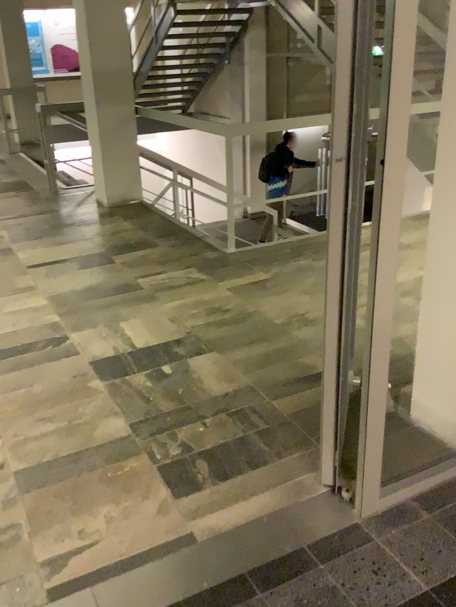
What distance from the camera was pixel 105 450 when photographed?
2.26m

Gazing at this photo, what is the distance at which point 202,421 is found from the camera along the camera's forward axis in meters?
2.42

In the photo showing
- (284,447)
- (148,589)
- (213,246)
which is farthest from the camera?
(213,246)

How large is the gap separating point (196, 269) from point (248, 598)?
261 cm

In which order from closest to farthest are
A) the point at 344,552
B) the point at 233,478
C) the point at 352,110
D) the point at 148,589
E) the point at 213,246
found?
1. the point at 352,110
2. the point at 148,589
3. the point at 344,552
4. the point at 233,478
5. the point at 213,246

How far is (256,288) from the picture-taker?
3684mm

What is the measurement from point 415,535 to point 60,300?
2.47 metres

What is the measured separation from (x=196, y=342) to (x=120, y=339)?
0.41m

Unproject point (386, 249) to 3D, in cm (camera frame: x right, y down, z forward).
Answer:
(41, -14, 156)

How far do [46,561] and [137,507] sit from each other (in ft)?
1.07

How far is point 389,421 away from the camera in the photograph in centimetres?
236

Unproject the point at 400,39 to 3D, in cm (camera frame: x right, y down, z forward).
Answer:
(39, -59, 134)

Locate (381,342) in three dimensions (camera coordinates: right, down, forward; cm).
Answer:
(42, 11, 168)

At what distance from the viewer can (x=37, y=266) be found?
4165 mm

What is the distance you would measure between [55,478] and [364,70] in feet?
5.41

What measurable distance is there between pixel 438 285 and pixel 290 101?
293 cm

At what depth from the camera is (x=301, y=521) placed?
191 centimetres

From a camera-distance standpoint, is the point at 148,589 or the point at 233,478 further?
the point at 233,478

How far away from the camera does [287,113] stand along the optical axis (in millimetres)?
4341

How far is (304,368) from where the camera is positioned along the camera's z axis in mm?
2775

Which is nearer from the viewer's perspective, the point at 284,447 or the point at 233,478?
the point at 233,478

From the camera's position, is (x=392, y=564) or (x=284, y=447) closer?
(x=392, y=564)

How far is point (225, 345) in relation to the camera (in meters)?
3.03
